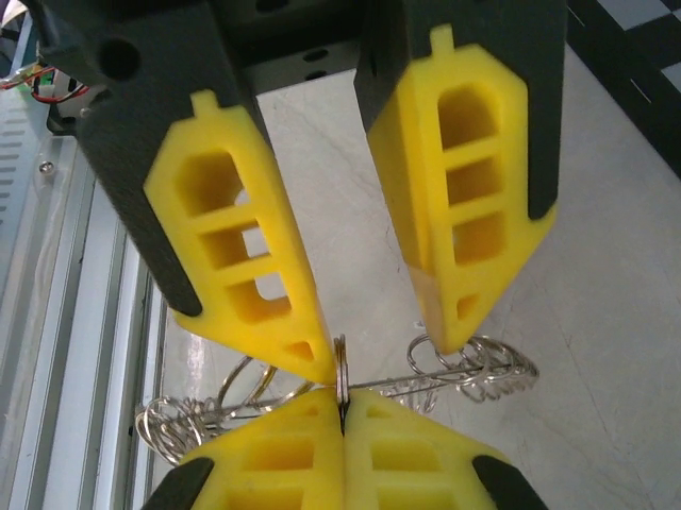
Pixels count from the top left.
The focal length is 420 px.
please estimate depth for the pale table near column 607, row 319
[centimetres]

approx. 26 cm

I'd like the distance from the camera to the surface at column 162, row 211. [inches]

approx. 3 in

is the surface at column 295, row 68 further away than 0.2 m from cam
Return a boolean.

false

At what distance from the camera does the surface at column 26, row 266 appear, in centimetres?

approx. 28 cm

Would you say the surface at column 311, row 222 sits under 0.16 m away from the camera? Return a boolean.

false

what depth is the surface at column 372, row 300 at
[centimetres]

approx. 27 cm

